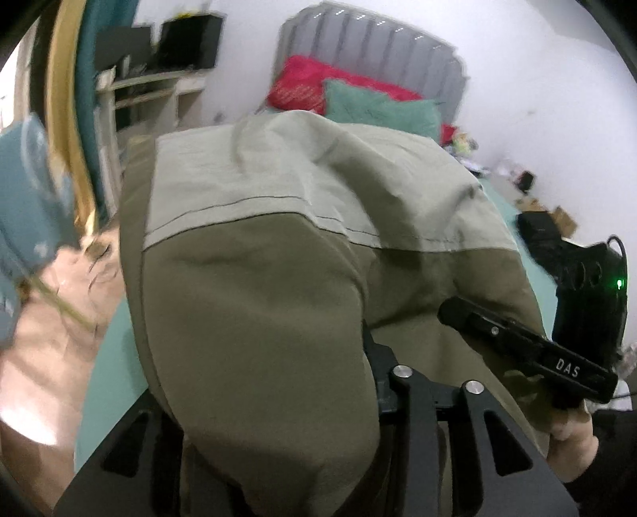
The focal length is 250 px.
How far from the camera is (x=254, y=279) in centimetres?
7.7

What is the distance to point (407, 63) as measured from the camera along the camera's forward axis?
1251 mm

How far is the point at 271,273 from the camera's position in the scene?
0.079 m

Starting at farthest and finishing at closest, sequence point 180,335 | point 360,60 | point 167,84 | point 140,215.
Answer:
point 360,60 → point 167,84 → point 140,215 → point 180,335

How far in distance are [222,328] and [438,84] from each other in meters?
2.080

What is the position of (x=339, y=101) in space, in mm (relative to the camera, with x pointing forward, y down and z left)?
(1072, -816, -120)

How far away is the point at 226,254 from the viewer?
0.078m

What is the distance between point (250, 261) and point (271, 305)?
0.017 m

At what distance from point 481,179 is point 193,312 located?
1711mm

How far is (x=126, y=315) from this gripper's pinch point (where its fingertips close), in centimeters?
28.3

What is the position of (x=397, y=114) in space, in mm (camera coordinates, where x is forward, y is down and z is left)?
(1015, -719, -401)

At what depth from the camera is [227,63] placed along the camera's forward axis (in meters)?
1.225

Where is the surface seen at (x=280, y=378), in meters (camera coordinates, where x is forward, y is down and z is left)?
(0.059, 0.031, 0.010)

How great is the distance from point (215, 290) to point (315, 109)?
1.341 metres

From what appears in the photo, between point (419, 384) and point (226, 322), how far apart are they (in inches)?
2.41

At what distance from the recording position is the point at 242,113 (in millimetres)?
1523

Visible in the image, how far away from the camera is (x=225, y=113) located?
1.503m

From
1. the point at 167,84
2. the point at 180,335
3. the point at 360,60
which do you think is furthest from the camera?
the point at 360,60

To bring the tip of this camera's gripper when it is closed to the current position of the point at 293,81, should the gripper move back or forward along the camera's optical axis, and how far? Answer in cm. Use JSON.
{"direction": "forward", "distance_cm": 94.1}

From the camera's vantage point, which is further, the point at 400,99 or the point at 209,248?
the point at 400,99

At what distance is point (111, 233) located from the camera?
2.786ft

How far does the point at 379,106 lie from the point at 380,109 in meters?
0.019

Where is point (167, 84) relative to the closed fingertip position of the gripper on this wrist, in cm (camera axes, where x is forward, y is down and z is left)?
(80.0, -102.8, 84.3)

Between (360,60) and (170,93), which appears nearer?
(170,93)

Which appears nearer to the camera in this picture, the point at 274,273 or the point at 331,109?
the point at 274,273

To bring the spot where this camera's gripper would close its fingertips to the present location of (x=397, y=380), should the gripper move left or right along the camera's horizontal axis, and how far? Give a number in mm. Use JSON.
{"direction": "right", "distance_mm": 26}

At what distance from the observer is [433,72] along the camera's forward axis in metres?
1.267
